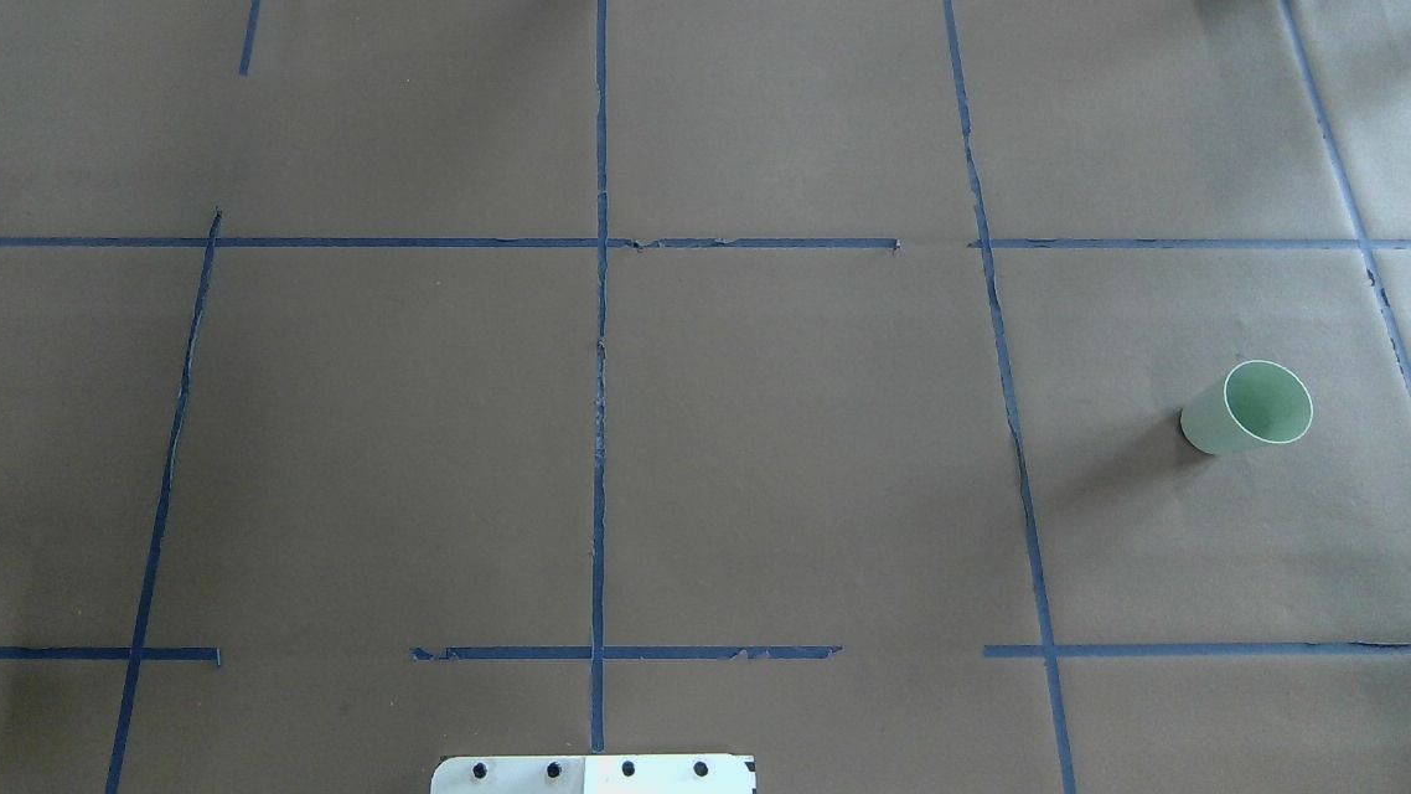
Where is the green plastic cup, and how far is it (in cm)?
(1260, 403), 80.2 cm
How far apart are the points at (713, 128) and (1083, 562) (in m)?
0.565
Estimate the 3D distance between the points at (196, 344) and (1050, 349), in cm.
85.0
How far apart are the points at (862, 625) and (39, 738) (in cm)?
71.4
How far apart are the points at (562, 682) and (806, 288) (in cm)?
44.6
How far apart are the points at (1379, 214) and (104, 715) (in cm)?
133.8
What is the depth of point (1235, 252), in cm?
89.6
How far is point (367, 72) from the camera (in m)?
0.974
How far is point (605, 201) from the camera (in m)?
0.916
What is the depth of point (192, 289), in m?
0.872
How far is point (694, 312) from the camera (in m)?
0.871
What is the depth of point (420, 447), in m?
0.823
